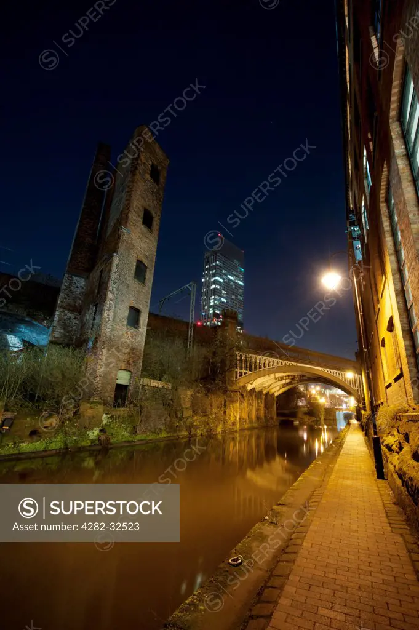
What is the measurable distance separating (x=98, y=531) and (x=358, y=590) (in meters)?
4.83

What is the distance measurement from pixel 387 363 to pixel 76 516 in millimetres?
11126

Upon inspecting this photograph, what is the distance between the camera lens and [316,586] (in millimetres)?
2641

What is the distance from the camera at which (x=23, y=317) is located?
18203 mm

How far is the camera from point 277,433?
94.7 ft

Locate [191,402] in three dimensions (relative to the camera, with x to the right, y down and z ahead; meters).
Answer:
(-1.33, 6.50, 20.16)

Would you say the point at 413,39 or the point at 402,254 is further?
the point at 402,254

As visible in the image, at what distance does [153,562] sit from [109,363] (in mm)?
11631

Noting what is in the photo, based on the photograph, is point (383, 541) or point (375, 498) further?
point (375, 498)

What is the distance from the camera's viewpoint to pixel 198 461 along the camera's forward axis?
1205cm

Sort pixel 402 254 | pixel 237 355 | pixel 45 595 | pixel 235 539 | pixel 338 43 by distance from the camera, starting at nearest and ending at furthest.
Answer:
pixel 45 595, pixel 235 539, pixel 402 254, pixel 338 43, pixel 237 355

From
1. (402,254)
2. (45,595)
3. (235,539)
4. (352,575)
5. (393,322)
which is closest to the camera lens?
(352,575)

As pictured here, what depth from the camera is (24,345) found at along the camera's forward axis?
18484mm

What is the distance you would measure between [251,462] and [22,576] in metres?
10.8

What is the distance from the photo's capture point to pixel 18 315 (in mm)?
18062

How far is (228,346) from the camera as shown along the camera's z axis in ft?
88.6

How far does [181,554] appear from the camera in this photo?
4.58 m

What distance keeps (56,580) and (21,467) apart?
22.1ft

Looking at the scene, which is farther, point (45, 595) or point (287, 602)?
point (45, 595)

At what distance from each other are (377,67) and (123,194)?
1600cm

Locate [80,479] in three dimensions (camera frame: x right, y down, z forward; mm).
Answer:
(-3913, 4984, 8180)

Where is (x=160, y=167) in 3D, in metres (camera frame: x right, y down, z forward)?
(-3.93, -11.91, 21.83)

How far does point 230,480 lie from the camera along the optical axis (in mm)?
9523
